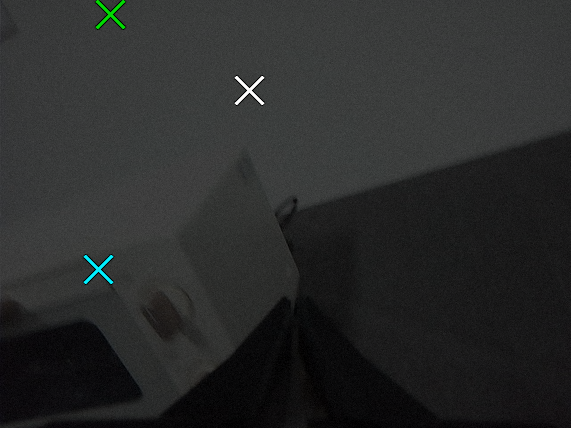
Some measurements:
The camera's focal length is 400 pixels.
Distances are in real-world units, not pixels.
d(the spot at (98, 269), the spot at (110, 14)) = 22 in
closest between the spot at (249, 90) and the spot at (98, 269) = the spot at (98, 269)
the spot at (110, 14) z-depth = 26 in
